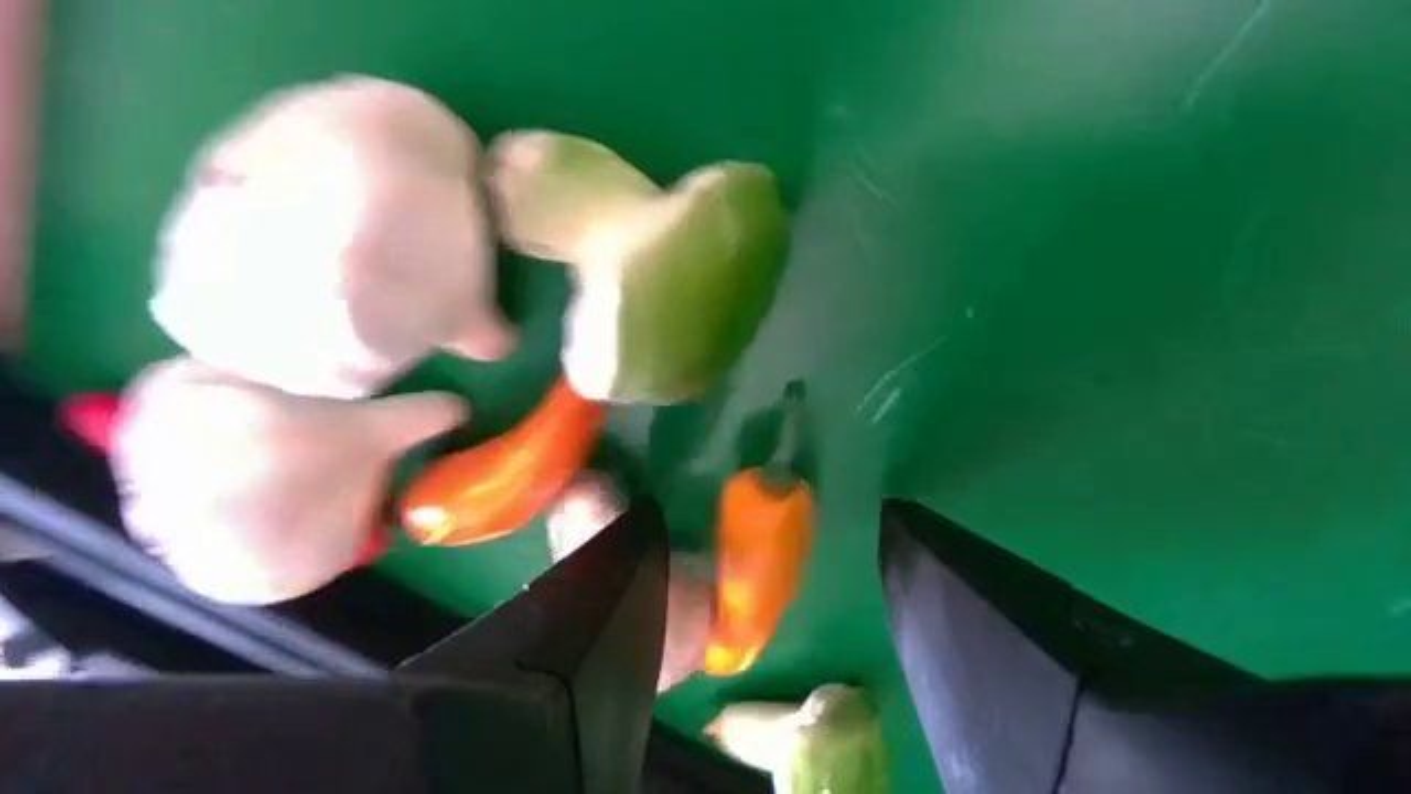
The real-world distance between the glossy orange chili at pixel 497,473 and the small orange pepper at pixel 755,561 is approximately 4 cm.
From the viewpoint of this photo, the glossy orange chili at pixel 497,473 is 11 cm away.
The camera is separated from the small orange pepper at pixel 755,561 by 11 cm.
